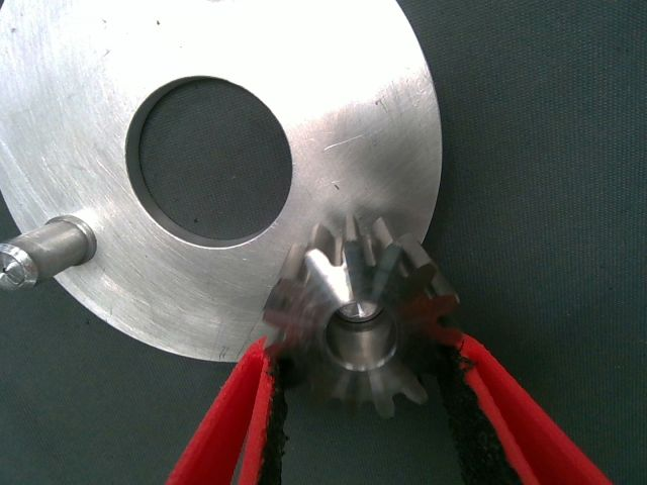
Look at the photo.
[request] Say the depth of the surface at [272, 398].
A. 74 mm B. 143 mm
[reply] A.
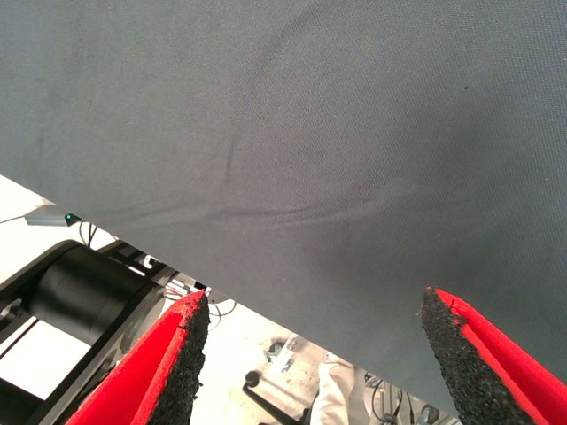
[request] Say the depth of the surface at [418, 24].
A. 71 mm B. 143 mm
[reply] B.
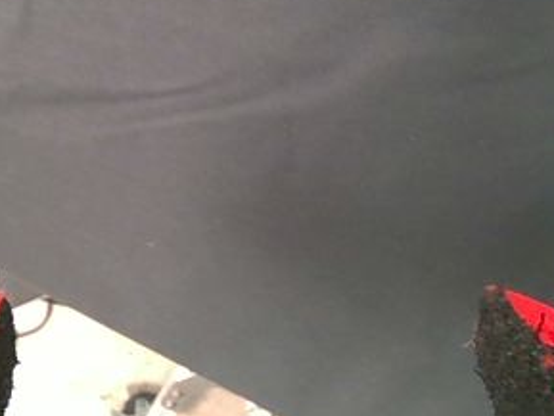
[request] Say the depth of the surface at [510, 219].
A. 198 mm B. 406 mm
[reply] A.
